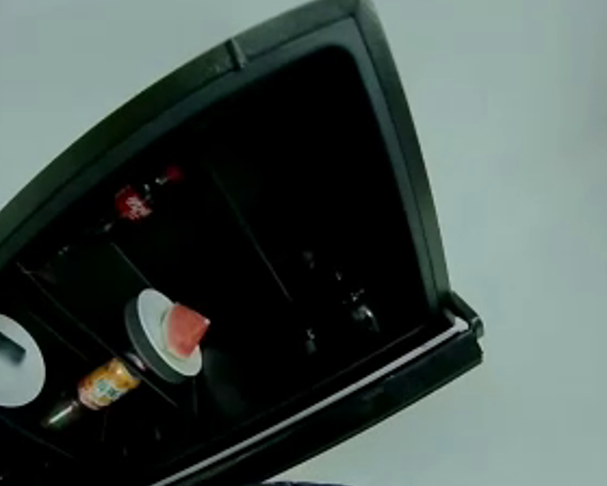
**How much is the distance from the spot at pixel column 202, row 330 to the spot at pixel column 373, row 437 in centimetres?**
45.5 centimeters

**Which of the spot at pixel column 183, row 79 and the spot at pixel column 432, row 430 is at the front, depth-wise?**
the spot at pixel column 183, row 79

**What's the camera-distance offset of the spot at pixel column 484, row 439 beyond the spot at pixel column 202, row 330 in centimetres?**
9.8 centimeters

